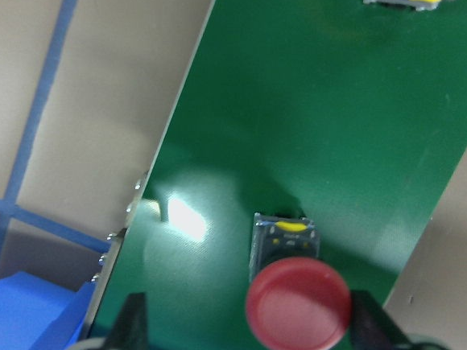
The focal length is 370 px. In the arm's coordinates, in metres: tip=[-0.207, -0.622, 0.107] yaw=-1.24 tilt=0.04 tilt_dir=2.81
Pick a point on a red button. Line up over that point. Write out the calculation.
Red button: at (298, 307)
Spot straight below the gripper: (245, 305)
Offset right in the image ≈ 0.020 m
Offset up in the image ≈ 0.004 m
Image right, in the arm's axes = (cos(yaw), sin(yaw)) = (cos(-1.24), sin(-1.24)) = (0.325, -0.946)
Image up, in the arm's axes = (-sin(yaw), cos(yaw)) = (0.946, 0.325)
Move = offset right × image right + offset up × image up = 0.020 × (0.325, -0.946) + 0.004 × (0.946, 0.325) = (0.010, -0.018) m
New position = tip + move = (-0.207, -0.622) + (0.010, -0.018) = (-0.197, -0.640) m
Length of the move = √(0.010² + (-0.018)²) = 0.021 m
Already lined up (within 0.02 m)? 0.021 ≥ 0.02, so no
